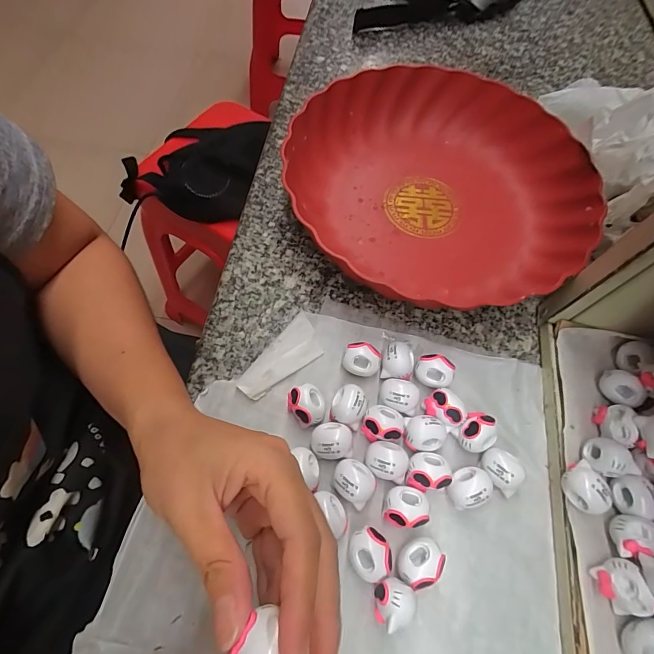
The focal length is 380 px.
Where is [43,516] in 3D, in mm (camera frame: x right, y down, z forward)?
(-163, 109, 217)

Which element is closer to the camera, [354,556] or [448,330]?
[354,556]

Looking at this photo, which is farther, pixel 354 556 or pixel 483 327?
pixel 483 327

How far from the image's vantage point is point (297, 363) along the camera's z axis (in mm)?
256

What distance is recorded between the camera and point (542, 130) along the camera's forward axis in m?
0.333

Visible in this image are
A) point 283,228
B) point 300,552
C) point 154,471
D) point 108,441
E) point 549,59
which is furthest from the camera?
point 549,59

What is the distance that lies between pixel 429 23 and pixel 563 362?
449 mm

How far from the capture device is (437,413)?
0.238 meters

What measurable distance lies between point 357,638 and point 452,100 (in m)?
0.423

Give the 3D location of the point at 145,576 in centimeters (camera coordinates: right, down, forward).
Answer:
(-9.8, 13.5, 20.5)

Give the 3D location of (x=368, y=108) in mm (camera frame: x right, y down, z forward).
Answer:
(38, -204, 351)

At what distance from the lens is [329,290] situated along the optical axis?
0.955 ft

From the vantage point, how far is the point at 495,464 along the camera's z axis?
22.4cm

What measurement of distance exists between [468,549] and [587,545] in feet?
0.210

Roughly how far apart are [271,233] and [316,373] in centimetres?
12.8

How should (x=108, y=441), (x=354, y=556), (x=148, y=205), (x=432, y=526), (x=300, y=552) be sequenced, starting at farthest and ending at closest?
(x=148, y=205), (x=108, y=441), (x=432, y=526), (x=354, y=556), (x=300, y=552)

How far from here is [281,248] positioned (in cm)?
30.5

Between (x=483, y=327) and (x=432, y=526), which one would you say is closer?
(x=432, y=526)

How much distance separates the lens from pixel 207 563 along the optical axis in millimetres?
144

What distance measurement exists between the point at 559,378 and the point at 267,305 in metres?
0.209

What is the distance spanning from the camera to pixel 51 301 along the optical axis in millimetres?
254

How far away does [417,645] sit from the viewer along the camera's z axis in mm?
198

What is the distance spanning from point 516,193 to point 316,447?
0.295m
